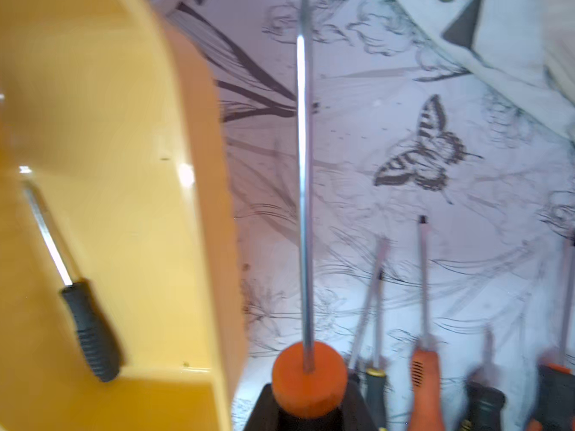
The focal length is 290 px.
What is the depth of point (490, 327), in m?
0.23
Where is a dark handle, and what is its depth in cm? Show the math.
Pixel: (101, 352)
Endpoints: (73, 283), (112, 380)
Size in pixels = √((112 - 73)² + (380 - 283)²) = 105 px
Actual size ≈ 7.4 cm
Depth = focal length · actual size / size in pixels = 290 · 7.4 / 105 = 20.4 cm
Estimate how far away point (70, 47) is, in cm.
15.6
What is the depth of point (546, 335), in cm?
23.0
